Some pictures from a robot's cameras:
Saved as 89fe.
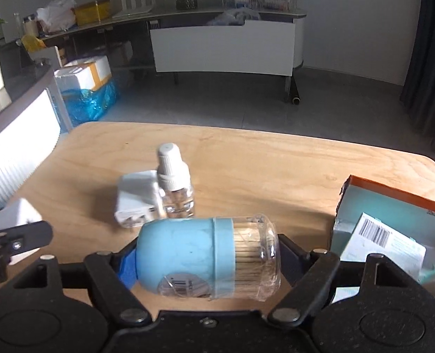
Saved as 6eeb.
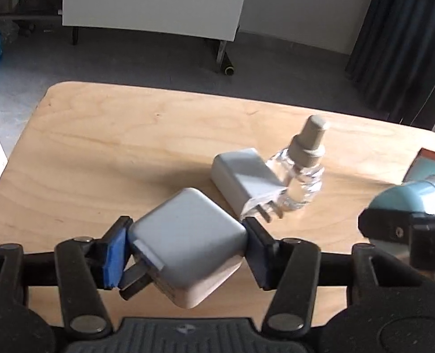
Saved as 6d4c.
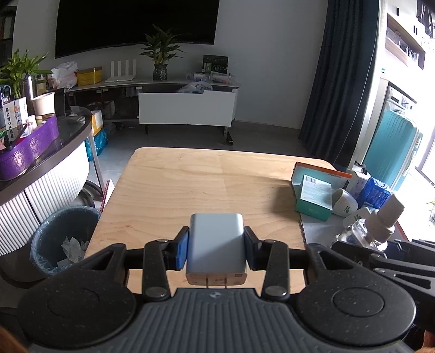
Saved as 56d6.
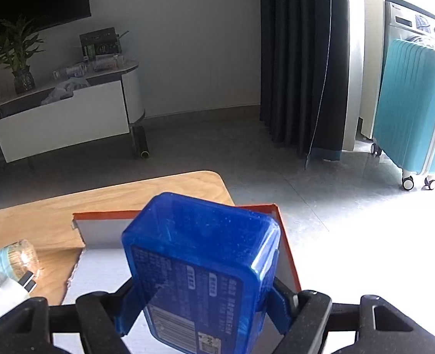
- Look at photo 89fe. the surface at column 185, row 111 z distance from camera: 115.6 cm.
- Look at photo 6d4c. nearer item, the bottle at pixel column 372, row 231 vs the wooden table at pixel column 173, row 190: The bottle.
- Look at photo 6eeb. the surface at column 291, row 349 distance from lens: 5.6 cm.
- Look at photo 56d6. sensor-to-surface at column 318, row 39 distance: 96.8 cm.
